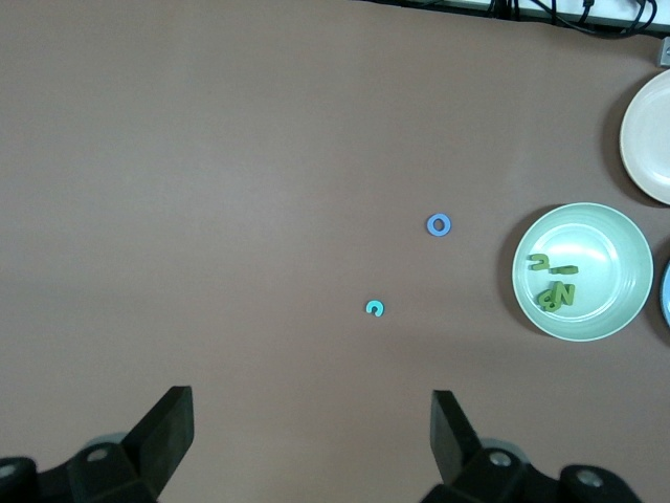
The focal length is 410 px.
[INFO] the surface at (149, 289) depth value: 0.615 m.
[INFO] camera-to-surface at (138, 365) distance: 0.621 m.
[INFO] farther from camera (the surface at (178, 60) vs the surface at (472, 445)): The surface at (178, 60).
